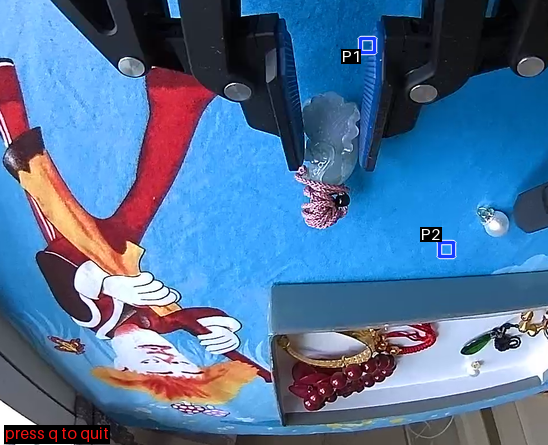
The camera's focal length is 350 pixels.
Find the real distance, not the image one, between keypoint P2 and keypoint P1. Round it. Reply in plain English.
It's about 12 centimeters.
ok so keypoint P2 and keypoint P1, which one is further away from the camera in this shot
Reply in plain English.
That would be keypoint P2.
